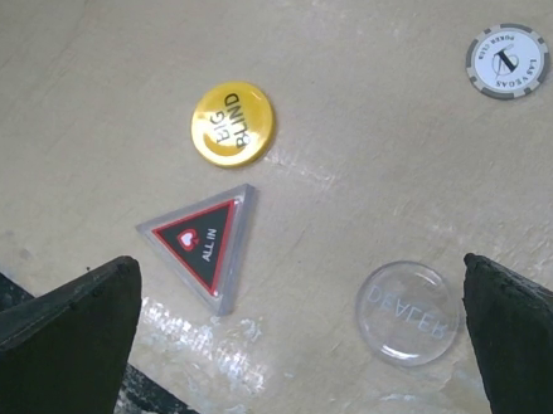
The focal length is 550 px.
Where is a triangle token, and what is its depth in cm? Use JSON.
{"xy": [194, 237], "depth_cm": 29.9}
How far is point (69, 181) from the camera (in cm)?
34.0
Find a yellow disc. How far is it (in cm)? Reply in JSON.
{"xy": [234, 112], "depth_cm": 31.0}
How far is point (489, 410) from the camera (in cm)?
25.1
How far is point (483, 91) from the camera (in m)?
0.276
